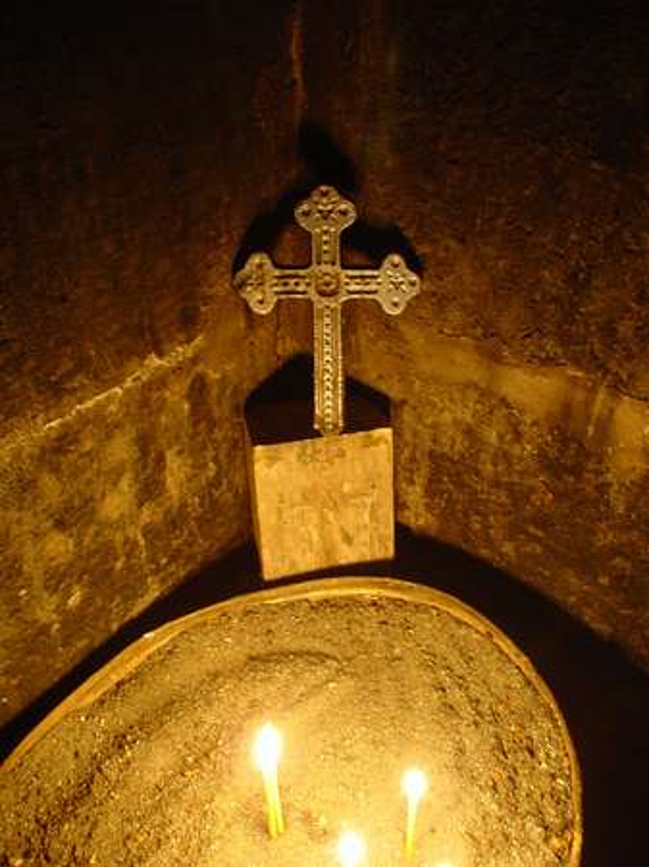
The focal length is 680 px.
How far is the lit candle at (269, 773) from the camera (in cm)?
214.8
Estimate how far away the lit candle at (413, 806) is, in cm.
207.8
